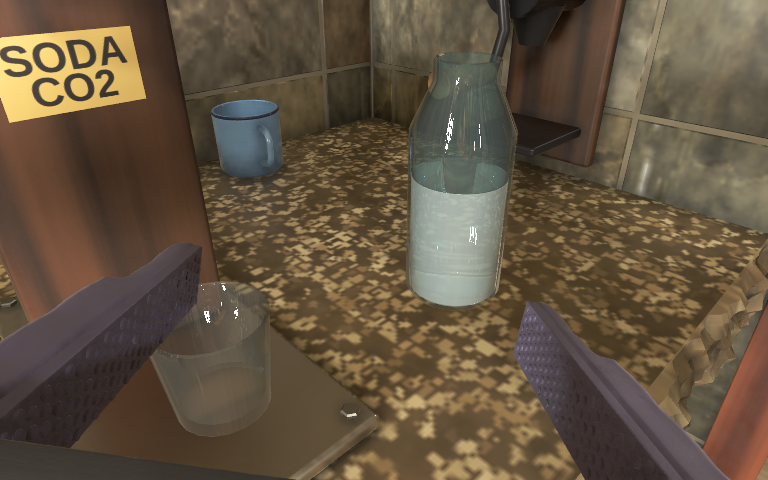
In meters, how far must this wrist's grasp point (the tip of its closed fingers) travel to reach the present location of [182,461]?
0.161

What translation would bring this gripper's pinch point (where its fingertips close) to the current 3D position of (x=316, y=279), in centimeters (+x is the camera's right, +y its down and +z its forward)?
(-5.2, 1.1, 25.5)

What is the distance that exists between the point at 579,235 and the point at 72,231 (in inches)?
17.51

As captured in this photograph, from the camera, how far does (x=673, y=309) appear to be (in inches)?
16.57

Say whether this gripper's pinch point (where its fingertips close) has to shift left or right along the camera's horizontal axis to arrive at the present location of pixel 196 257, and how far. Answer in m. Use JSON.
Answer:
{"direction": "left", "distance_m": 0.061}

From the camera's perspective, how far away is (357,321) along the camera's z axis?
40.9 centimetres

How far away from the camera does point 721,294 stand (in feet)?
1.440

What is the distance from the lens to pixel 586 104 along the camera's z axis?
1.983 feet

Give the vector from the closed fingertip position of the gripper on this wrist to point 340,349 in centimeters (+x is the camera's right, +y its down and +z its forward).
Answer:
(-2.4, 5.6, 17.4)

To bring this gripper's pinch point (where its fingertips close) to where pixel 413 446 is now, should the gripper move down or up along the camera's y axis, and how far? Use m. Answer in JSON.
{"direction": "down", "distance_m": 0.098}

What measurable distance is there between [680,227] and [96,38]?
54.5 centimetres

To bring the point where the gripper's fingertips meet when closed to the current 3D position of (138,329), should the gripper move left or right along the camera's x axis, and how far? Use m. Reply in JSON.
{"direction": "left", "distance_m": 0.062}

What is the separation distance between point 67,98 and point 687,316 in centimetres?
45.5

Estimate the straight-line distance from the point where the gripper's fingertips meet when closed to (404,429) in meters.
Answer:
0.145

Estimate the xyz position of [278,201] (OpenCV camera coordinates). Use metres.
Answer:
(-0.123, -0.045, 0.604)

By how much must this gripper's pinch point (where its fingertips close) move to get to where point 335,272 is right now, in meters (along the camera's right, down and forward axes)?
(-0.036, 0.005, 0.264)

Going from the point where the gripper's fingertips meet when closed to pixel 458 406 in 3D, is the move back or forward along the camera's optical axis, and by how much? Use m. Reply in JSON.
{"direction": "forward", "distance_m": 0.126}

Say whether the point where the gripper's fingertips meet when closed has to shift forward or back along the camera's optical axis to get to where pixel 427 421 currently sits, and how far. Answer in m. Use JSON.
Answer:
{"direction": "forward", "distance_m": 0.116}

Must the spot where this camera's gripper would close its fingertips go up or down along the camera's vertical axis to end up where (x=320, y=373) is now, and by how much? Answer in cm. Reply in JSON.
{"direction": "down", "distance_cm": 6.4}

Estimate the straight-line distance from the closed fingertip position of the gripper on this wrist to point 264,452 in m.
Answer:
0.138
